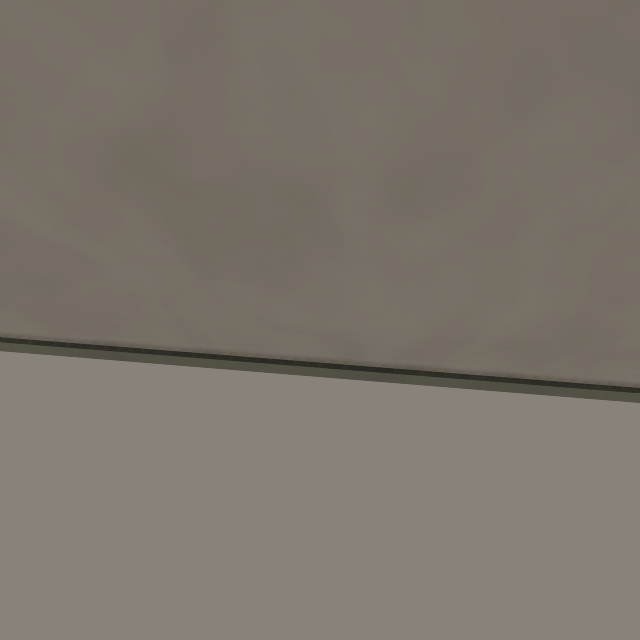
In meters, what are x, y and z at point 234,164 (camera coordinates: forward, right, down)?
(0.616, -0.165, -0.301)

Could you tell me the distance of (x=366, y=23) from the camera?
1.518 ft

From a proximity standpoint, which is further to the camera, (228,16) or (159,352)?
(159,352)

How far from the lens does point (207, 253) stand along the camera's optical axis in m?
0.767

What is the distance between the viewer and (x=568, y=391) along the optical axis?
1.000 m

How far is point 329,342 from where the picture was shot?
95.8 centimetres

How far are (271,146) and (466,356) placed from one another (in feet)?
2.532

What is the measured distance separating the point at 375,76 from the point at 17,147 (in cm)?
69.5

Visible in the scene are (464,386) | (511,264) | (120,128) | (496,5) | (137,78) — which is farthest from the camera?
(464,386)

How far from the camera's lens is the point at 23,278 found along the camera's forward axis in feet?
2.865

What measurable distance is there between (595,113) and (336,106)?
0.419m

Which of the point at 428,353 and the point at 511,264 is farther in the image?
the point at 428,353

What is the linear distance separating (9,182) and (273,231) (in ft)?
1.861

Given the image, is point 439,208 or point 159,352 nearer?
point 439,208

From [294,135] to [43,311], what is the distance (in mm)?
932

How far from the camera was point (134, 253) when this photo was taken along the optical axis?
2.573 feet

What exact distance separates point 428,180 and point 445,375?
625 mm

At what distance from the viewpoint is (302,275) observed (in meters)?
0.790

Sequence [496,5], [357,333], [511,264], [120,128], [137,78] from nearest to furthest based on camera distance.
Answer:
[496,5]
[137,78]
[120,128]
[511,264]
[357,333]

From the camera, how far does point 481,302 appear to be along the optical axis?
0.805 metres

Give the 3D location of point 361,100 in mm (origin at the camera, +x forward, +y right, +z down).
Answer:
(528, 69, -364)

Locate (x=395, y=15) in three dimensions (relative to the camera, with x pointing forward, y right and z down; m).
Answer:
(0.454, 0.108, -0.434)

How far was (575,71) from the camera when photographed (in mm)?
481
